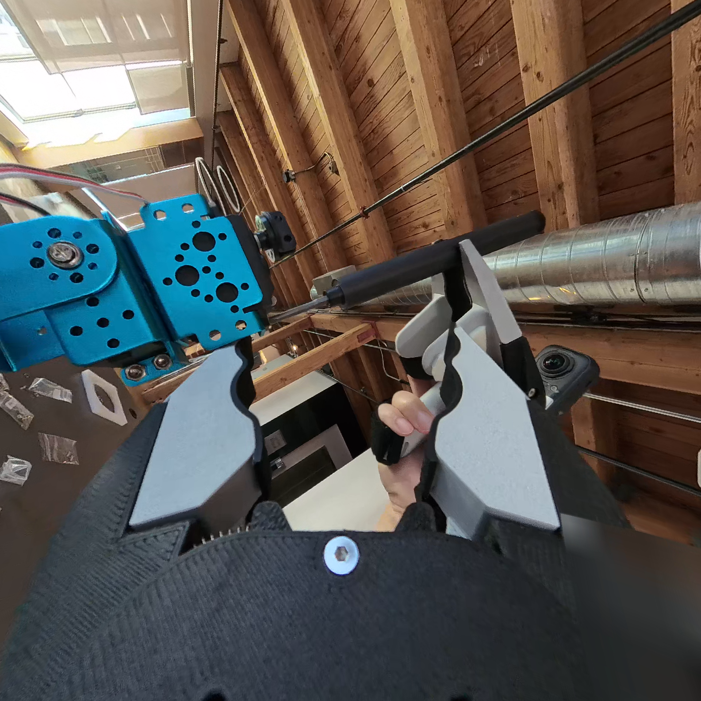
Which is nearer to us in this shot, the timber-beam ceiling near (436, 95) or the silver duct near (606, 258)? silver duct
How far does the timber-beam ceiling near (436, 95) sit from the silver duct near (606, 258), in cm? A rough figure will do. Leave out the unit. 156
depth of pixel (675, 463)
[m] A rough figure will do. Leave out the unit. 1.88
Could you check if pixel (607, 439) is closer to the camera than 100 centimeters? Nope
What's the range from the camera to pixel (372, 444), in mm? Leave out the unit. 212
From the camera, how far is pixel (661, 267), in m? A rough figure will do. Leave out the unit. 1.02
